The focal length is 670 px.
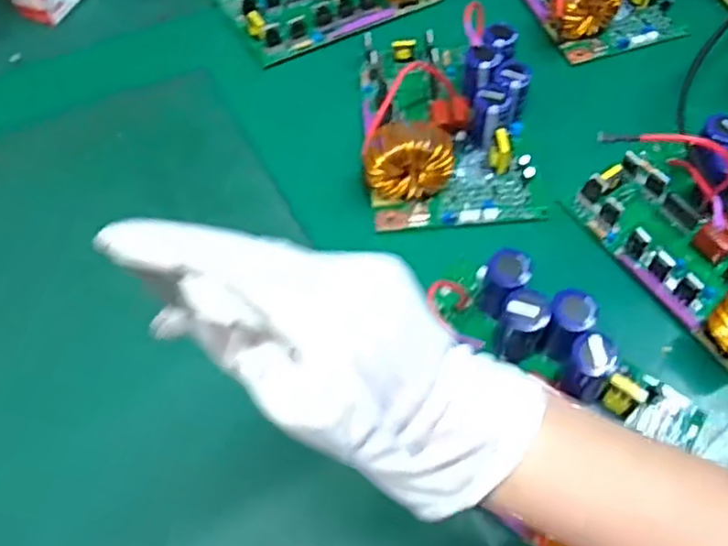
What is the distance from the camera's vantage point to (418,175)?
49.6 cm

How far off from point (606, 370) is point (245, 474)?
237 millimetres

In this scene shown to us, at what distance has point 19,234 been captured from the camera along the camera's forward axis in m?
0.521

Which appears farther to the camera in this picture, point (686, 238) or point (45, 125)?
point (45, 125)

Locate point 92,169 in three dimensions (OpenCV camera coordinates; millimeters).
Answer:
(-209, -82, 534)

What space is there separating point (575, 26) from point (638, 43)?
0.222ft

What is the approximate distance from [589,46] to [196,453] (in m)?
0.478

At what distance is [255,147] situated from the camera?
21.81 inches

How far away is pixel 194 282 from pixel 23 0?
50.8 centimetres

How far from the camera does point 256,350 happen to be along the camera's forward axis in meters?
0.251

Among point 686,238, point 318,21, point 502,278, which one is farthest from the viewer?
point 318,21

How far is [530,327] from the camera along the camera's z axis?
1.350 feet

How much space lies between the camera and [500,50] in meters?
0.525

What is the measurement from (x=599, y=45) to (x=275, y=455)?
0.456 meters

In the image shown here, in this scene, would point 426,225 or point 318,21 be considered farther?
point 318,21

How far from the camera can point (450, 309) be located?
47.0 centimetres

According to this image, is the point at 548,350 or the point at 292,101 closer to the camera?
the point at 548,350

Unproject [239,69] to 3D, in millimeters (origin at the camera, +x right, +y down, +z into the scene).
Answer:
(-110, -183, 594)

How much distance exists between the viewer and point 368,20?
0.608 m

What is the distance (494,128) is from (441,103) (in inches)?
2.13

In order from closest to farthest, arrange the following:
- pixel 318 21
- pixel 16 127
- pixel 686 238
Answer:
1. pixel 686 238
2. pixel 16 127
3. pixel 318 21

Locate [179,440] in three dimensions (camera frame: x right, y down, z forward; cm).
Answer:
(-11.9, 10.7, 46.4)

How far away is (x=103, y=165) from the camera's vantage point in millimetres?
537
